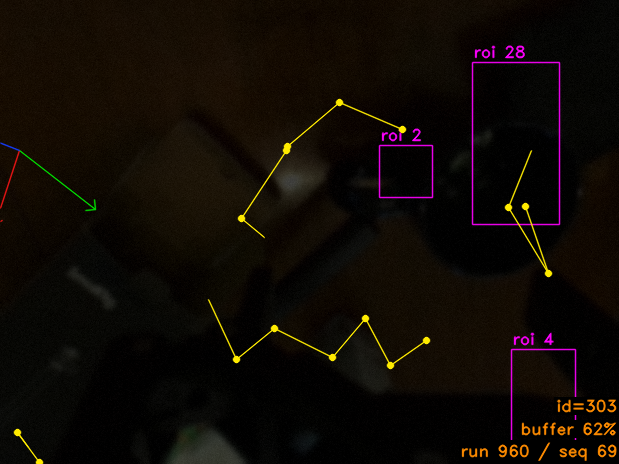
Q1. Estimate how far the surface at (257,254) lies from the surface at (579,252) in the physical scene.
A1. approximately 241 millimeters

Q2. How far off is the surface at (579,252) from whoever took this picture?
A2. approximately 354 millimeters

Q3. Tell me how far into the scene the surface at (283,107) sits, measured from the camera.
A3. approximately 295 millimeters

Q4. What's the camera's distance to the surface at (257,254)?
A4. approximately 298 millimeters

